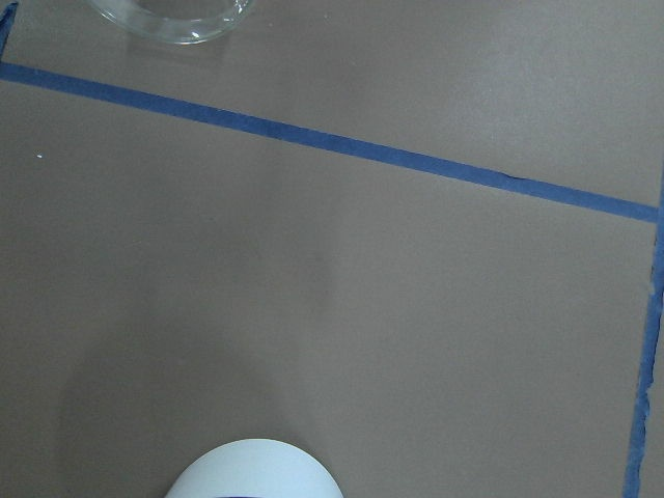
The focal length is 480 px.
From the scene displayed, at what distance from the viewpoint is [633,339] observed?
10.80 inches

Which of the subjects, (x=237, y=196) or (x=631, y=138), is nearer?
(x=237, y=196)

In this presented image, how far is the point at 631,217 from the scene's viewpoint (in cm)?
28.2

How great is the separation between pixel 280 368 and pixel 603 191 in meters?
0.21

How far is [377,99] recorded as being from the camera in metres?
0.28

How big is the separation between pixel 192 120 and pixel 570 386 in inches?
10.11

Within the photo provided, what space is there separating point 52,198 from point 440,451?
9.79 inches

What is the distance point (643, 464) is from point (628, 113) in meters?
0.20

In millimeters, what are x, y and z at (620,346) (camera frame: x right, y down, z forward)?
(164, 54, 273)

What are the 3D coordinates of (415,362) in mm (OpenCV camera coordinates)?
(45, 60, 263)

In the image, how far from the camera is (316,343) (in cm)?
26.0

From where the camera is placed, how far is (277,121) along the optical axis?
0.27 metres

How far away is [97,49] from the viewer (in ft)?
0.88

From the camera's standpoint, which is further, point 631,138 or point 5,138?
point 631,138

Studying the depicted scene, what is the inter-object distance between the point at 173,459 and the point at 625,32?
0.36 meters

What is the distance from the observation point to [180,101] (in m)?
0.27

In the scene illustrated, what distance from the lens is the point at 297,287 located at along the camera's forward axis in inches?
10.34

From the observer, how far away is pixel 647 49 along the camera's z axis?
294mm

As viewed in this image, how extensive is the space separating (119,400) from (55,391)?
3.3 centimetres

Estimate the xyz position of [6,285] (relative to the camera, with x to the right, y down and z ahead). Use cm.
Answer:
(-17.0, 1.8, 25.2)
